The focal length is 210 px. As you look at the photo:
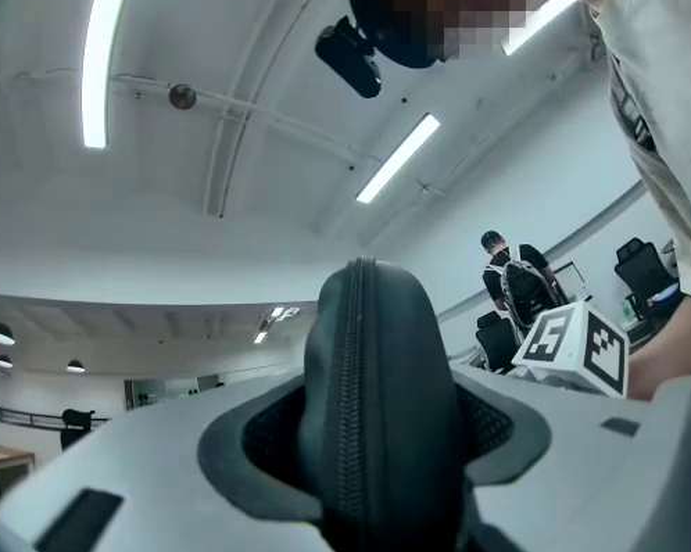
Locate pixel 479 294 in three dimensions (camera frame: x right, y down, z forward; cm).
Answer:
(193.1, 29.4, 266.3)

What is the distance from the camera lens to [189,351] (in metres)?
4.154

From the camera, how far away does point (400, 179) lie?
2.926 metres

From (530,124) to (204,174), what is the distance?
14.364ft

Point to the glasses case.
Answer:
(372, 397)

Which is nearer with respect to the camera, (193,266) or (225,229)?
(193,266)

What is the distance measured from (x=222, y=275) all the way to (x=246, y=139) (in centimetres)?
150.8

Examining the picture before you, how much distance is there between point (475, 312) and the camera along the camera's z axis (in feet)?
8.922

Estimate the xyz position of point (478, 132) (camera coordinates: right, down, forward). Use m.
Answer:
(1.809, -2.038, 2.203)

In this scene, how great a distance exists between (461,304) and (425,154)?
7.654 ft

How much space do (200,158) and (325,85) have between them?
167.6cm

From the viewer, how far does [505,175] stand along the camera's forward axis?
7.109 feet

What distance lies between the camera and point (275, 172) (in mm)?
2571

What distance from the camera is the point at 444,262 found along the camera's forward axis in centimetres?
301.5

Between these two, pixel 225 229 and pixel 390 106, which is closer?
pixel 390 106

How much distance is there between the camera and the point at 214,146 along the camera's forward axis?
6.118 ft

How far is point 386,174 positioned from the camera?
7.459ft

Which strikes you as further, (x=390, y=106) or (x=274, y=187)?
(x=274, y=187)
